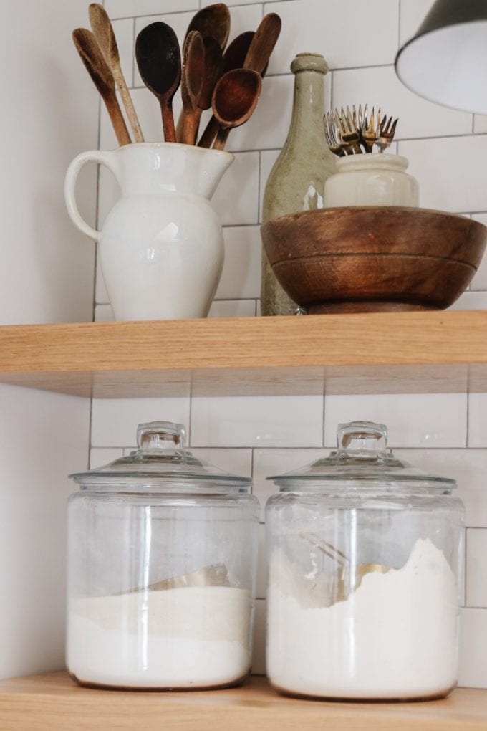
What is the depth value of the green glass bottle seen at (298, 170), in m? 1.5
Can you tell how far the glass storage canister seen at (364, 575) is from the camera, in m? 1.4
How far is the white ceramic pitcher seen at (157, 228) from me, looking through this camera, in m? 1.5
